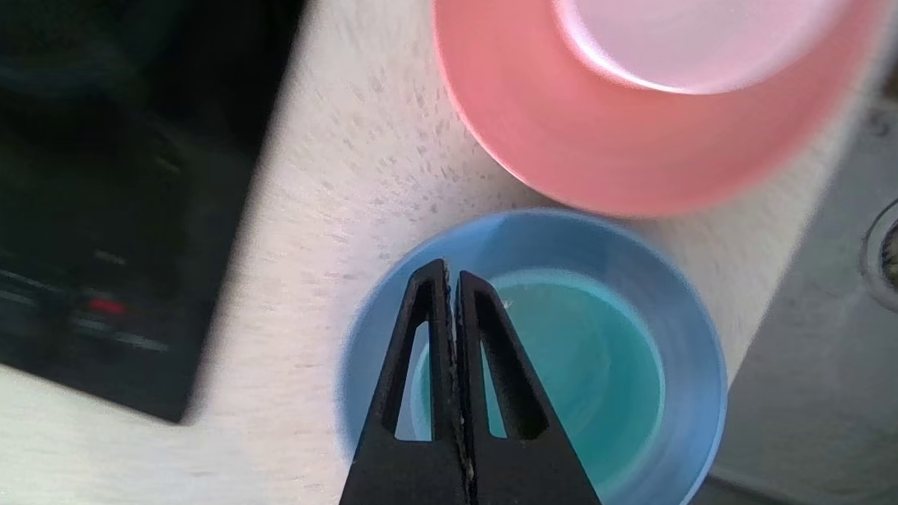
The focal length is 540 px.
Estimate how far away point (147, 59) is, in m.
0.29
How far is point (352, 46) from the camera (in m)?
0.29
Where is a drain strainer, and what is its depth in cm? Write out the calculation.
Location: (892, 240)
Opposite edges: (890, 204), (890, 309)
Apparent size = 309 - 204 = 105 px
True size ≈ 10.1 cm
Distance from the camera = focal length * true size / apparent size = 540 * 10.1 / 105 = 51.9 cm
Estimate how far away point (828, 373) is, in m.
0.52
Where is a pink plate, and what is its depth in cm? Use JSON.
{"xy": [625, 151], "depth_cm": 26.0}
